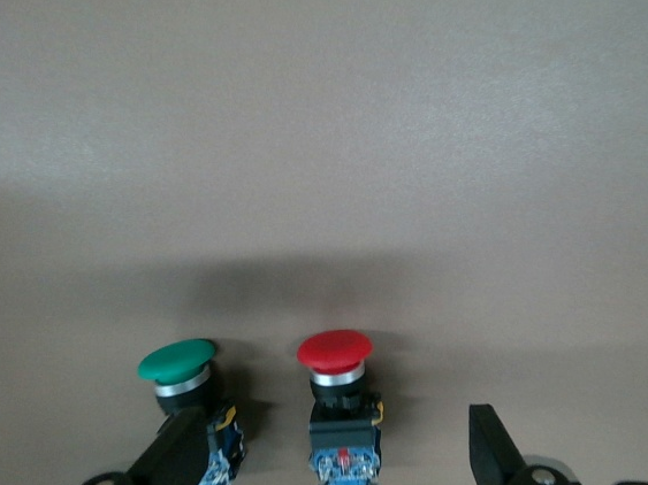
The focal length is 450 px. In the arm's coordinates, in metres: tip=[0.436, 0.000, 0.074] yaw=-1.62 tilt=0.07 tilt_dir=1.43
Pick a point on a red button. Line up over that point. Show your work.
Red button: at (340, 407)
Where the gripper would land: (352, 361)
Offset right in the picture ≈ -0.008 m
Offset up in the picture ≈ -0.025 m
Picture right, in the arm's axes = (cos(yaw), sin(yaw)) = (cos(-1.62), sin(-1.62)) = (-0.049, -0.999)
Picture up, in the arm's axes = (-sin(yaw), cos(yaw)) = (0.999, -0.049)
Move = offset right · picture right + offset up · picture up = -0.008 · (-0.049, -0.999) + (-0.025) · (0.999, -0.049) = (-0.025, 0.009) m
New position = tip + move = (0.436, 0.000) + (-0.025, 0.009) = (0.411, 0.009) m
Length of the move = √((-0.025)² + 0.009²) = 0.027 m
Lined up to begin with (within 0.02 m)? 0.027 ≥ 0.02, so no
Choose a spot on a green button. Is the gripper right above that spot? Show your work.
Green button: at (181, 383)
Where the gripper would land: (352, 361)
Offset right in the picture ≈ -0.089 m
Offset up in the picture ≈ -0.013 m
Picture right, in the arm's axes = (cos(yaw), sin(yaw)) = (cos(-1.62), sin(-1.62)) = (-0.049, -0.999)
Picture up, in the arm's axes = (-sin(yaw), cos(yaw)) = (0.999, -0.049)
Move = offset right · picture right + offset up · picture up = -0.089 · (-0.049, -0.999) + (-0.013) · (0.999, -0.049) = (-0.009, 0.090) m
New position = tip + move = (0.436, 0.000) + (-0.009, 0.090) = (0.427, 0.090) m
Length of the move = √((-0.009)² + 0.090²) = 0.090 m
Lined up (within 0.02 m)? 0.090 ≥ 0.02, so no
